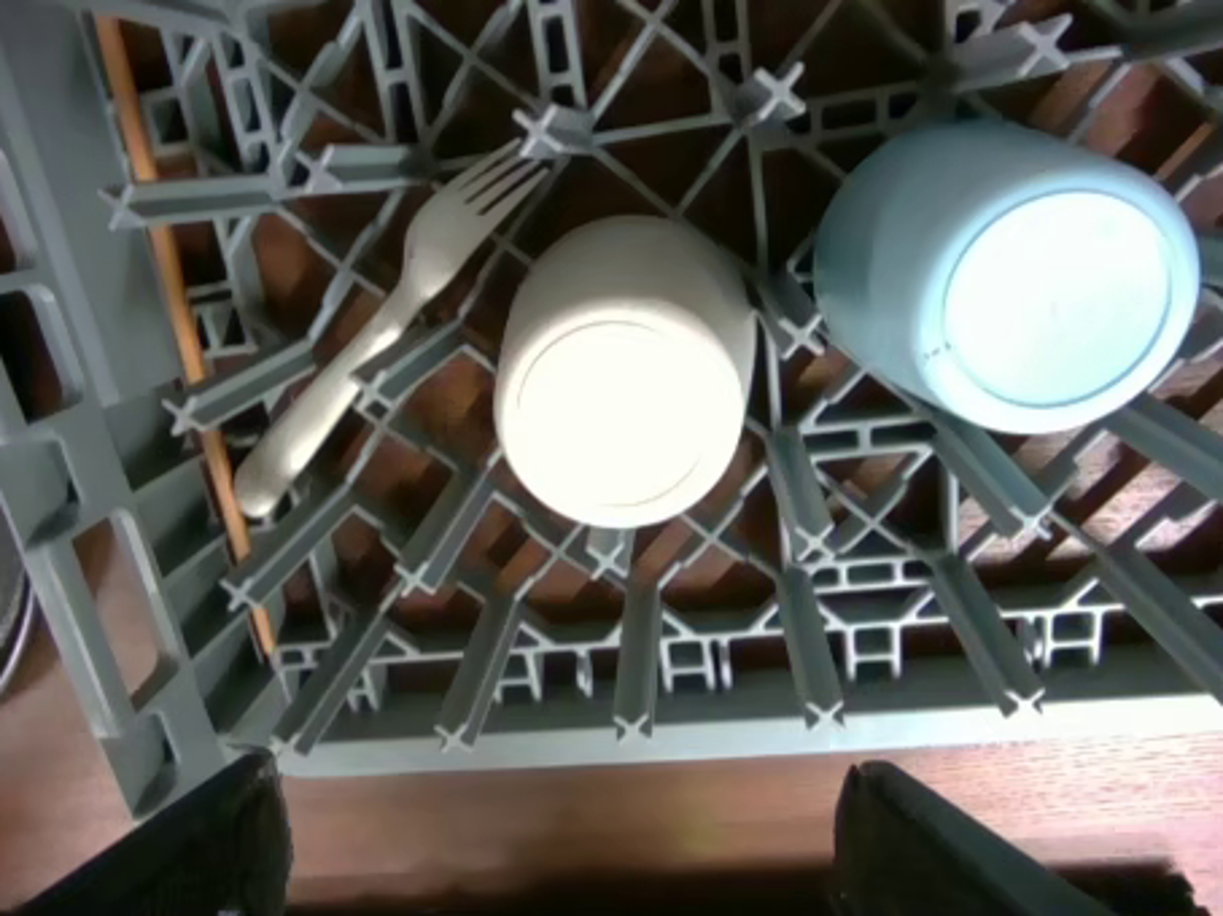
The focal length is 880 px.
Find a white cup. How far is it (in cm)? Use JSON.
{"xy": [629, 351], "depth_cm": 19.4}
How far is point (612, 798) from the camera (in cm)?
37.8
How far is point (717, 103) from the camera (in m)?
0.26
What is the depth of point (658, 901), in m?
0.40
